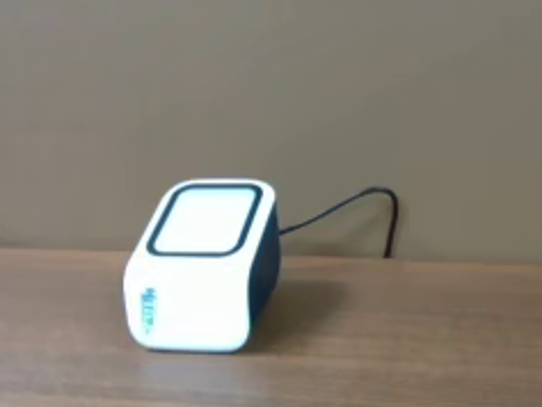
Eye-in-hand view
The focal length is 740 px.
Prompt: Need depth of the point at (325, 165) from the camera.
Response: It's about 63.2 cm away.

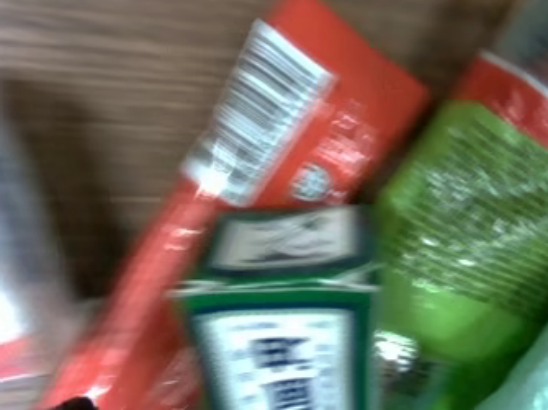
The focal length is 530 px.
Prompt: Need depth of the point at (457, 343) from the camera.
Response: It's about 12.2 cm away.

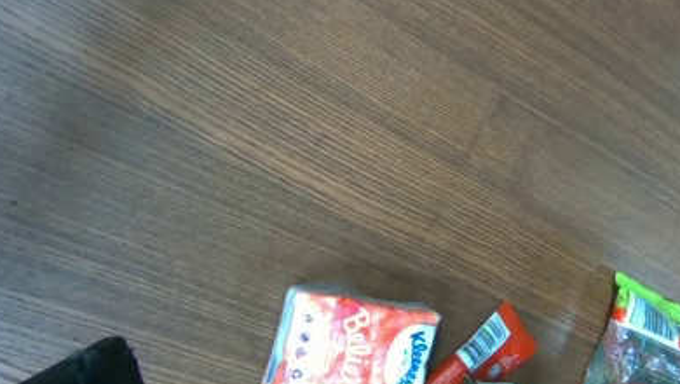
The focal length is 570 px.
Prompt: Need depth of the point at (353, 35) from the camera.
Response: It's about 29.1 cm away.

